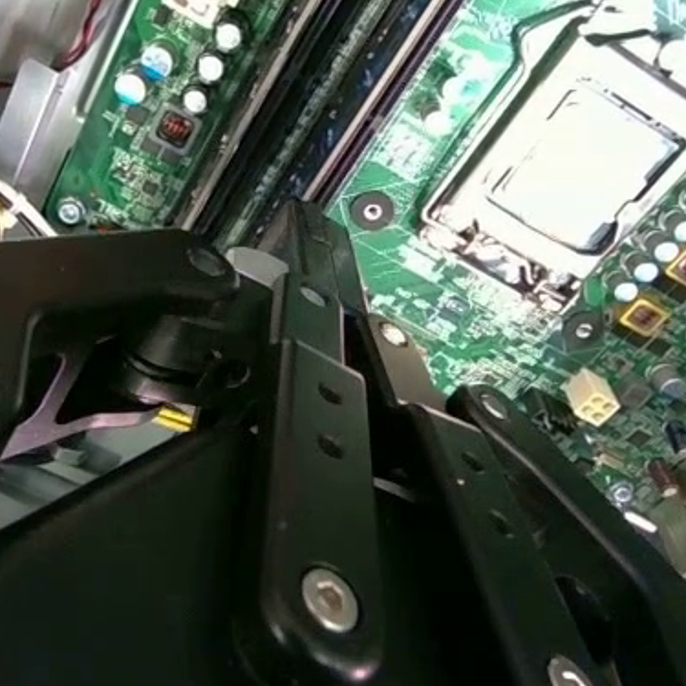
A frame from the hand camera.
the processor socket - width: 2.0 in
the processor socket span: 2.9 in
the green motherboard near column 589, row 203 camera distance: 7.5 in
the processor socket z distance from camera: 7.1 in
